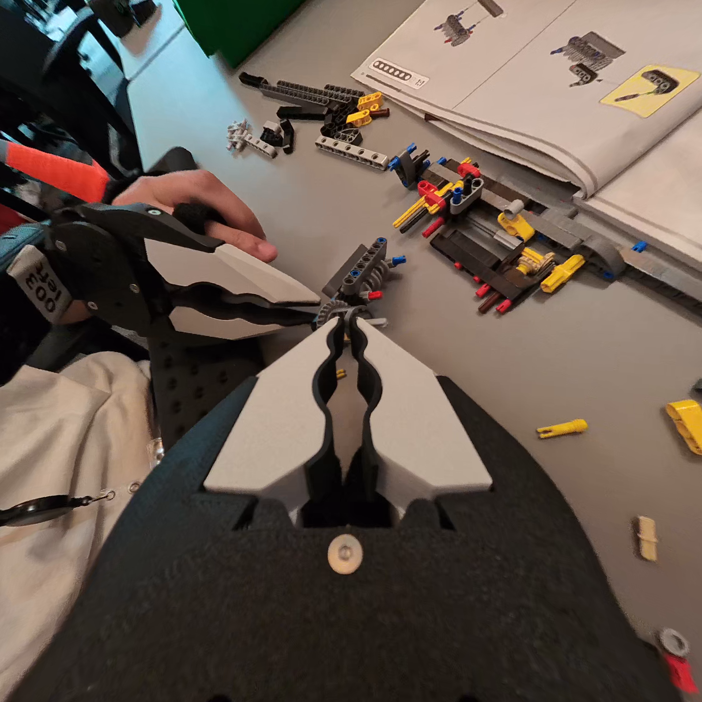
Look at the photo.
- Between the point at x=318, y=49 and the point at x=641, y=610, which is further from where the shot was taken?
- the point at x=318, y=49
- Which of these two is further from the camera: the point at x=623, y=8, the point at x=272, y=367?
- the point at x=623, y=8
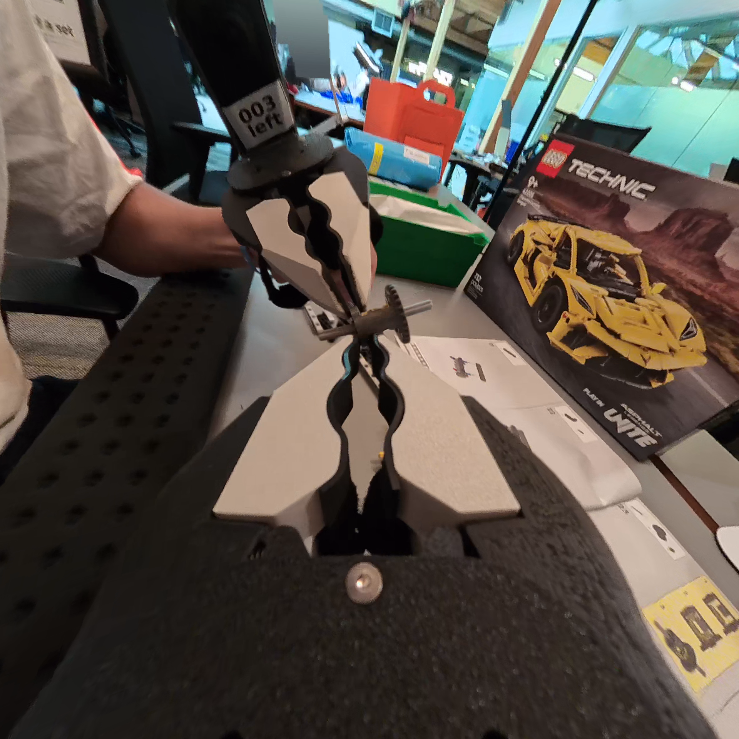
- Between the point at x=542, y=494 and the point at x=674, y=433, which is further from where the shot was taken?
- the point at x=674, y=433
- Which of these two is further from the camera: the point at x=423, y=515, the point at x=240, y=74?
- the point at x=240, y=74
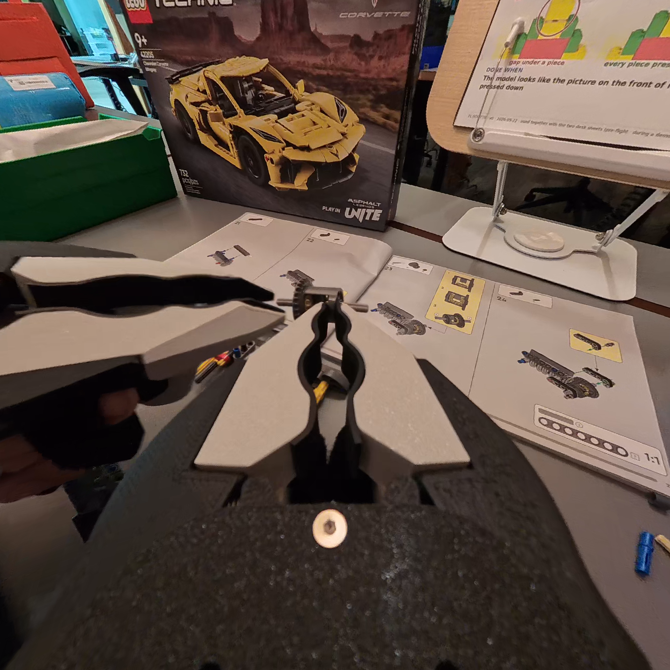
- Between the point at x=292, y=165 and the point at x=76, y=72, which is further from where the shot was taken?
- the point at x=76, y=72
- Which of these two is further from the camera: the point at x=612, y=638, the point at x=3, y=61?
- the point at x=3, y=61
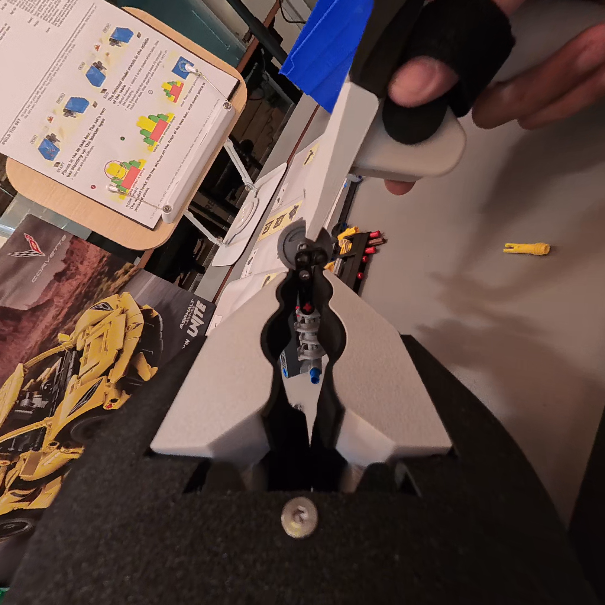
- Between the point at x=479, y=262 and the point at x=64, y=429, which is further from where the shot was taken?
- the point at x=64, y=429
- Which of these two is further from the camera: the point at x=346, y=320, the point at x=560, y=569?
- the point at x=346, y=320
